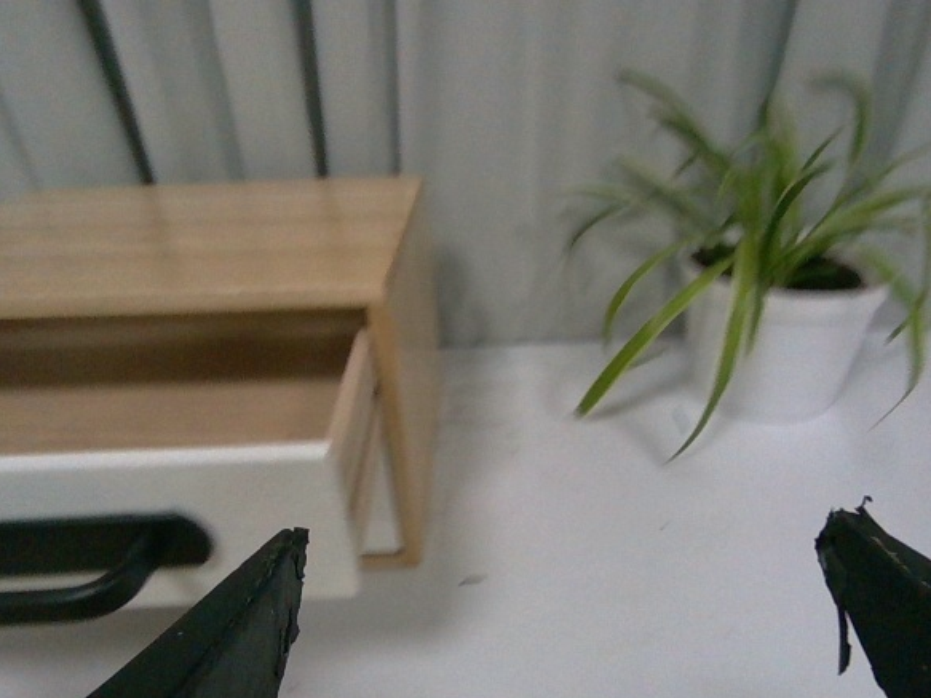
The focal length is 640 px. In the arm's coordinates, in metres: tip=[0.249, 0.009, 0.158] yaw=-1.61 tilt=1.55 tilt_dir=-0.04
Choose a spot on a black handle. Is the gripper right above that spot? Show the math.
Black handle: at (83, 545)
Going straight down, the gripper lands: below the picture
Offset right in the picture ≈ -0.172 m
Offset up in the picture ≈ 0.103 m
Picture right, in the arm's axes = (cos(yaw), sin(yaw)) = (cos(-1.61), sin(-1.61)) = (-0.039, -0.999)
Picture up, in the arm's axes = (-sin(yaw), cos(yaw)) = (0.999, -0.039)
Move = offset right × picture right + offset up × picture up = -0.172 × (-0.039, -0.999) + 0.103 × (0.999, -0.039) = (0.110, 0.168) m
Goal = tip + move = (0.249, 0.009) + (0.110, 0.168) = (0.359, 0.177) m
Distance to move = √(0.110² + 0.168²) = 0.201 m
Lined up (within 0.02 m)? 0.201 ≥ 0.02, so no
